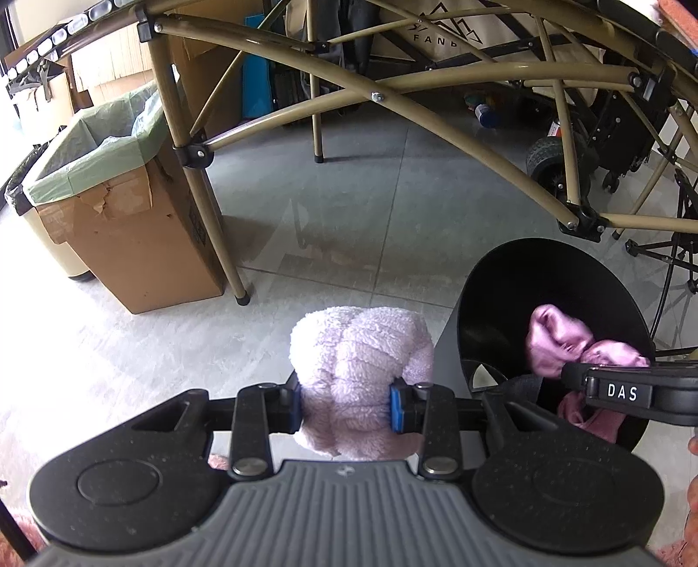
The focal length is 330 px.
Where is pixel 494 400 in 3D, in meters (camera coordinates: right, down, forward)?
(0.045, 0.033, 0.088)

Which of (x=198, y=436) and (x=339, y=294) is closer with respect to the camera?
(x=198, y=436)

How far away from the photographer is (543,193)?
0.227m

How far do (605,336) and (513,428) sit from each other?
314mm

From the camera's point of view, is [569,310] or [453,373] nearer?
[453,373]

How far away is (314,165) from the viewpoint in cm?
76.8

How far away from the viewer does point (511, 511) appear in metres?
0.042

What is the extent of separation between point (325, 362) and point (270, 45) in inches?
8.60

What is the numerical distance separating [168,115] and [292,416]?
0.308m

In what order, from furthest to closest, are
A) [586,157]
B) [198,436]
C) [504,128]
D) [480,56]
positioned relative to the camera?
[504,128]
[586,157]
[480,56]
[198,436]

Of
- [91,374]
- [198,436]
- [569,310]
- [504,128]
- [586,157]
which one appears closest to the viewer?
[198,436]

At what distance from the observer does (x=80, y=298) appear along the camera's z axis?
56.3 cm

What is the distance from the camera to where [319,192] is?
0.713 meters

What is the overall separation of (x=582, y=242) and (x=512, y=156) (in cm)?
34.2

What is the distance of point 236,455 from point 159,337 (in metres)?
0.559

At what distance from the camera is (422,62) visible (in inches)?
22.57

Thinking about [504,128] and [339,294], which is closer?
[339,294]

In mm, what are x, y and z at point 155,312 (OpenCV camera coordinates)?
(-369, 41, 546)

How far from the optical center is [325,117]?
2.985 feet

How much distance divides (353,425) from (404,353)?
0.111ft

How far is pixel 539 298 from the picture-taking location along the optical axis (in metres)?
0.335

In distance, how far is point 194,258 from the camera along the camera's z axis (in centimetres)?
46.8

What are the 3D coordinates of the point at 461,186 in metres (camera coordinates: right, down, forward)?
(0.277, -0.253, 0.729)
